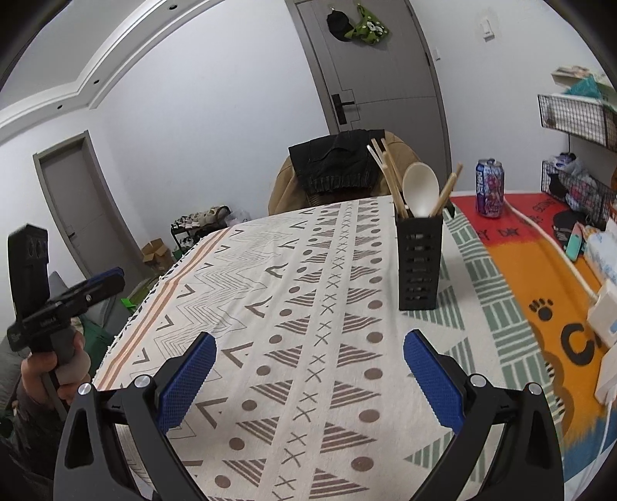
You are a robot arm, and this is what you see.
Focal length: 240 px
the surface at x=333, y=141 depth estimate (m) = 0.684
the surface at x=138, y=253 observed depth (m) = 2.298
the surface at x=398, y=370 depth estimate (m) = 0.208
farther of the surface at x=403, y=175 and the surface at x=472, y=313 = surface at x=403, y=175
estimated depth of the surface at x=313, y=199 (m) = 0.731
